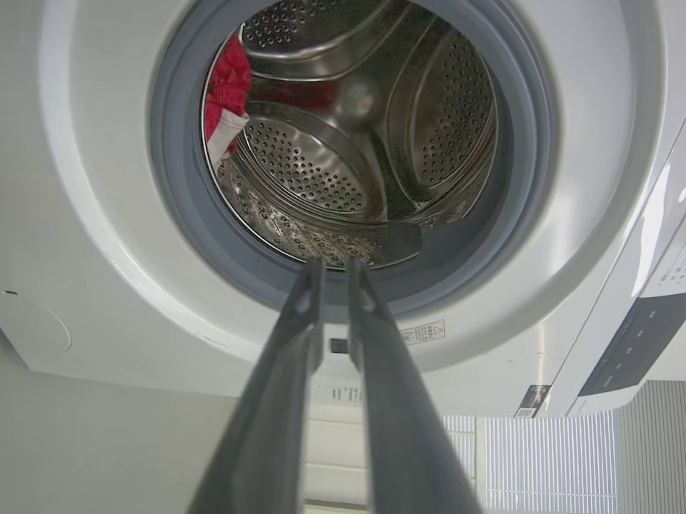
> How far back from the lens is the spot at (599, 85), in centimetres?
about 25.1cm
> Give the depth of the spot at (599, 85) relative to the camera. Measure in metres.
about 0.251m
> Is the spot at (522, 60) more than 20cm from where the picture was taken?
yes
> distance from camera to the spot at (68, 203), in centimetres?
about 32.3cm
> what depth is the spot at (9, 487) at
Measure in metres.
about 0.494m
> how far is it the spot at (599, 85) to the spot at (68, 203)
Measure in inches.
about 18.0in
